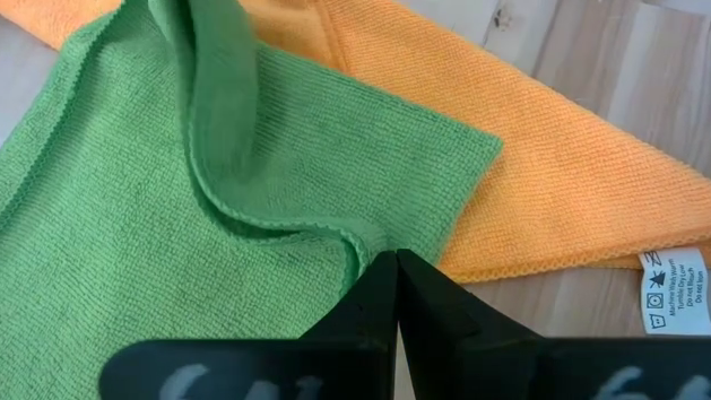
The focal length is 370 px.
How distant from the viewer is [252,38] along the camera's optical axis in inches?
6.11

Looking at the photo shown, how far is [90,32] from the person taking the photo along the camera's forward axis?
0.167 m

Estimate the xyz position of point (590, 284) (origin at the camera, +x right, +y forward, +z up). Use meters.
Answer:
(0.086, 0.132, -0.031)

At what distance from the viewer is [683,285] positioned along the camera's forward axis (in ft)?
0.411

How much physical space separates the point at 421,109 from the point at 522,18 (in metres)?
0.081

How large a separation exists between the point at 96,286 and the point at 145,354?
13.9 centimetres

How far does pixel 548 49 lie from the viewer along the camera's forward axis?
16.4 centimetres

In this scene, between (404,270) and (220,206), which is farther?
(220,206)

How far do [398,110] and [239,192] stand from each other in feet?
0.224

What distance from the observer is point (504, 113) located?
0.148 m

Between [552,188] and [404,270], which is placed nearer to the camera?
[404,270]

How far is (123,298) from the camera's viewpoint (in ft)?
0.465

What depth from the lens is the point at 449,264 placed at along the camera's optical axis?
0.134 meters

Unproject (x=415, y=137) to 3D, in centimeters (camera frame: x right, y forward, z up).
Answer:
(2.2, 13.6, 2.3)

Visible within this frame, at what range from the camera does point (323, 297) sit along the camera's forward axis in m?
0.130

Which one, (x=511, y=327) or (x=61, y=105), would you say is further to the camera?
(x=61, y=105)

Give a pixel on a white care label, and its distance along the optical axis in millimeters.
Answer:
[674,292], 126 millimeters
